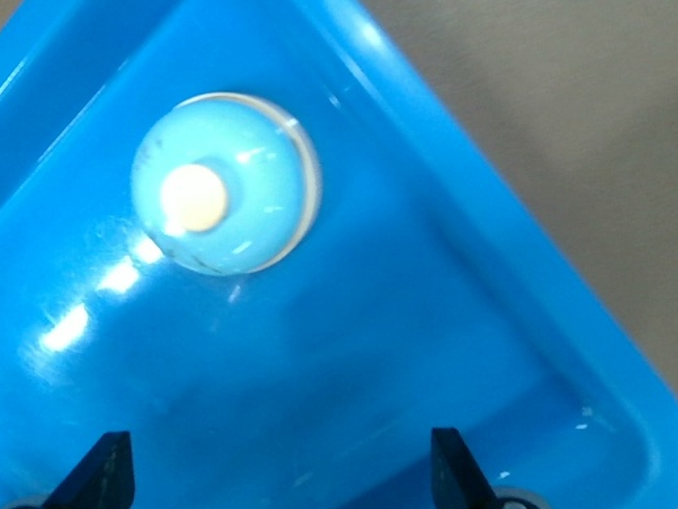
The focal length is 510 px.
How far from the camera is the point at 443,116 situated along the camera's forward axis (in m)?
0.146

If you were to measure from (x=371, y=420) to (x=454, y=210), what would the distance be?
98 millimetres

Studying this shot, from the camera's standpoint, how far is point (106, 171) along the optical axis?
195 millimetres

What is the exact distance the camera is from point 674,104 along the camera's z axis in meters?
0.167

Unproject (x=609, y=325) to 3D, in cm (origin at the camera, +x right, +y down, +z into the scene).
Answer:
(8.1, 2.1, 15.5)

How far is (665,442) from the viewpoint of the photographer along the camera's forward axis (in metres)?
0.163

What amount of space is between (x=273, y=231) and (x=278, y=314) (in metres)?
0.052

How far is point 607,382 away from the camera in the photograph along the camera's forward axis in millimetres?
160

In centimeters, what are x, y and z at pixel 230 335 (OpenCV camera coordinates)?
(-4.5, 3.3, 20.7)

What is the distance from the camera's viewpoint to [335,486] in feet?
0.721

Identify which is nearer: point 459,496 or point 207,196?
point 459,496

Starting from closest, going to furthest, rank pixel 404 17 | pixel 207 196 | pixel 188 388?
pixel 207 196
pixel 404 17
pixel 188 388

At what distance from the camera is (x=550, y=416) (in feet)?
0.647

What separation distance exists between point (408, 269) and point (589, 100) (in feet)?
0.271

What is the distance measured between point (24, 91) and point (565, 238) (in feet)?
0.635

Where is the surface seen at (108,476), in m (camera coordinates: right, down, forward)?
(-0.060, 0.058, 0.129)

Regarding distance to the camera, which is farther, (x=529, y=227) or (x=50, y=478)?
(x=50, y=478)

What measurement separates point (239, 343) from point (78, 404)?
8.7cm

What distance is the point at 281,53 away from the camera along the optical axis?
17.5cm

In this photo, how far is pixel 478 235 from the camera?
156 mm

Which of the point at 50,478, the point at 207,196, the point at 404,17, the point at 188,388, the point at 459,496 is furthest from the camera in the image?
the point at 50,478

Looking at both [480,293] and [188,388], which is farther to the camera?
[188,388]

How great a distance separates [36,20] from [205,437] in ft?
0.567
